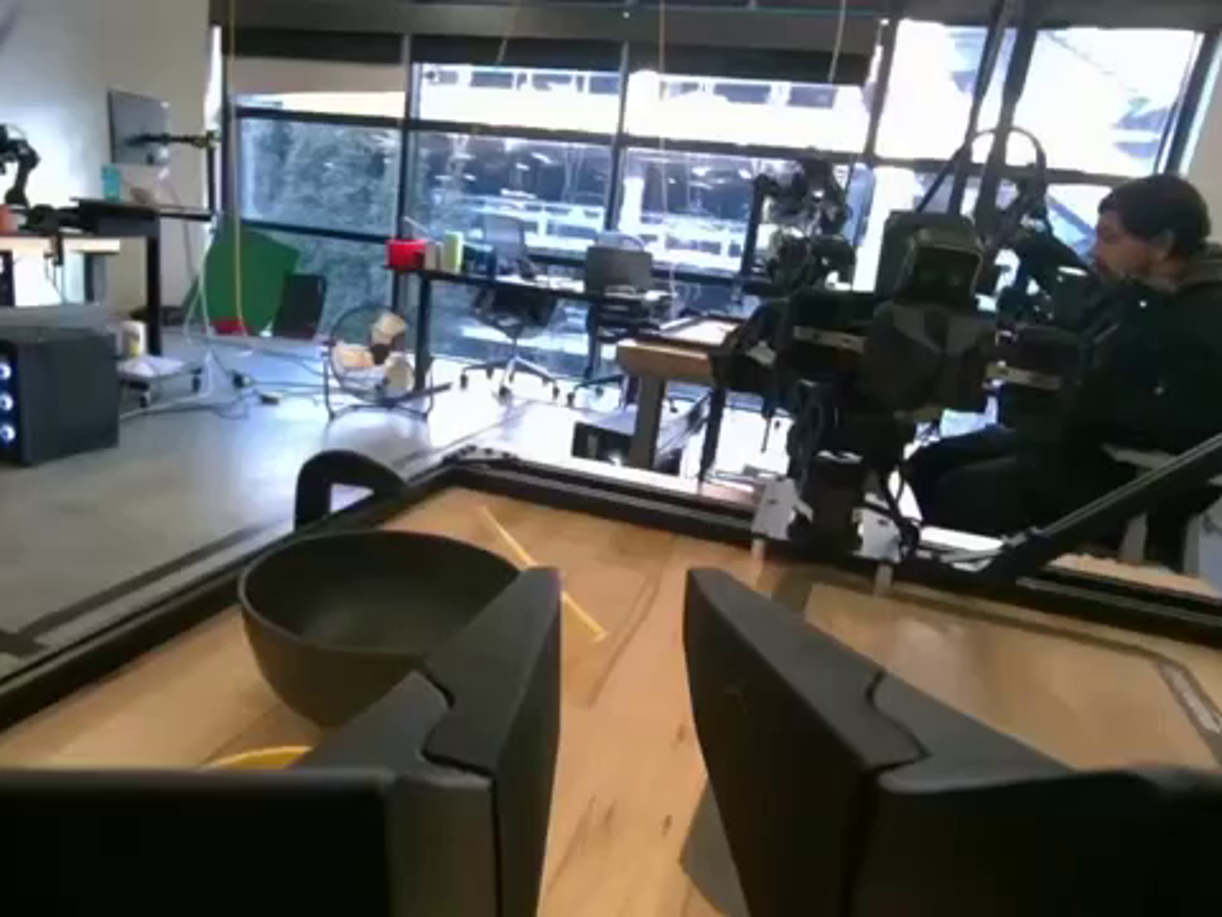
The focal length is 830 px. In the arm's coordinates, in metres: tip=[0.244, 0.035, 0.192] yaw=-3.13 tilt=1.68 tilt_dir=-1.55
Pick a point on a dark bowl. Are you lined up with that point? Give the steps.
Dark bowl: at (357, 599)
Where the gripper would land if it went straight down: below the picture
Gap right in the picture: about -0.118 m
Gap up in the picture: about 0.370 m
Picture right, in the arm's axes = (cos(yaw), sin(yaw)) = (cos(-3.13), sin(-3.13)) = (-1.000, -0.012)
Picture up, in the arm's axes = (-sin(yaw), cos(yaw)) = (0.012, -1.000)
Move = gap right * picture right + gap up * picture up = -0.118 * (-1.000, -0.012) + 0.370 * (0.012, -1.000) = (0.122, -0.369) m
Goal = tip + move = (0.244, 0.035) + (0.122, -0.369) = (0.366, -0.334) m
Distance to move = sqrt(0.122^2 + (-0.369)^2) = 0.389 m
Lined up (within 0.02 m)? 0.389 >= 0.02, so no
